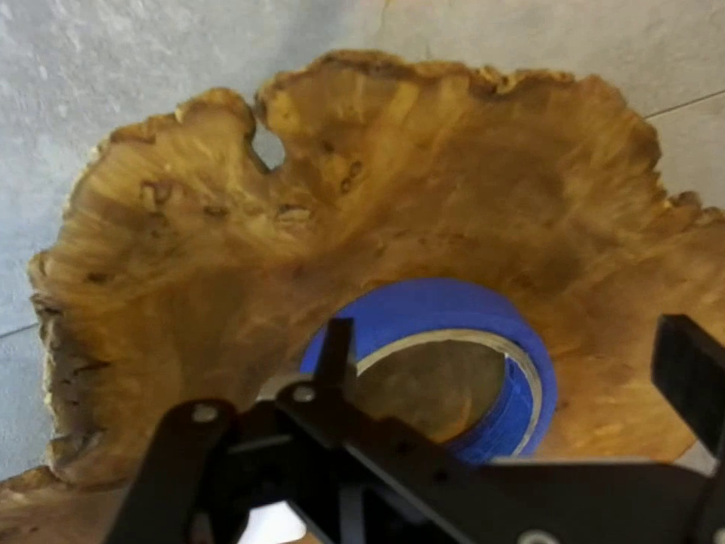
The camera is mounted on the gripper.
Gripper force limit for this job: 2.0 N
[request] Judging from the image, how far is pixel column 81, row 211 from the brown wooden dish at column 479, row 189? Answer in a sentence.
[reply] A straight line from pixel column 81, row 211 to the brown wooden dish at column 479, row 189 would be 11 centimeters long.
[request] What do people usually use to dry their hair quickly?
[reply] A hair dryer
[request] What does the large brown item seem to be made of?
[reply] Wood
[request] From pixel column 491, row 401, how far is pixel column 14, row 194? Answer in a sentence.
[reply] Going straight from pixel column 491, row 401 to pixel column 14, row 194 covers 19 centimeters.
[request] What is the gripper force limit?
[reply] 2.0 N
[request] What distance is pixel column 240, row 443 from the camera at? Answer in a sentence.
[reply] Relative to the camera, pixel column 240, row 443 sits at a depth of 11 centimeters.
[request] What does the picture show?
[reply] A wrist or gripper camera looks down at a blue roll of tape on a natural-edged wooden piece, with black gripper parts in front.
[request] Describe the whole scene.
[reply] A roll of blue tape sits on a brown piece of wood with a rough, irregular edge. The wood rests on a grey surface with thin seam lines. Dark gripper parts reach in from the bottom and right of the view.
